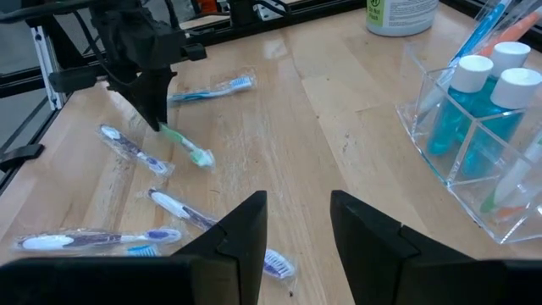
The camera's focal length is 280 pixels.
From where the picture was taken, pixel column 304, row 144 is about 31cm away.
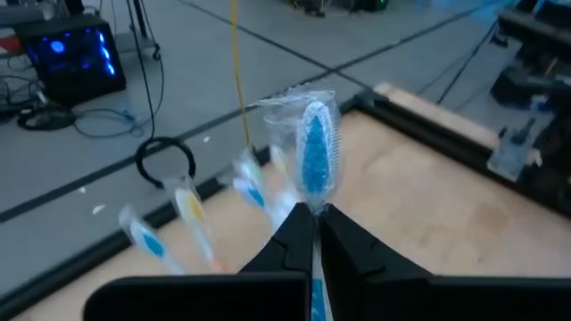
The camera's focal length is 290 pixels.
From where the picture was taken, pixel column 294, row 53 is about 287cm away.
